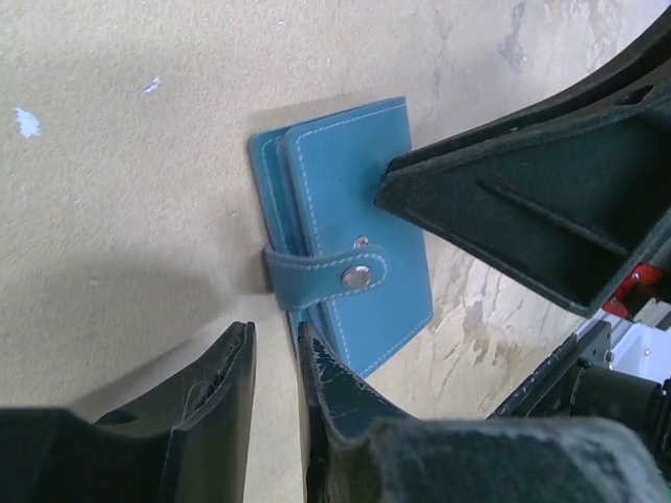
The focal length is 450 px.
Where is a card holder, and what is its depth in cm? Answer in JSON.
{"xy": [343, 252], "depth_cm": 16.1}
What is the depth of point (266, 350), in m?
0.179
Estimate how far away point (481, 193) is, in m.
0.153
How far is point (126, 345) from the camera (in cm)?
14.1
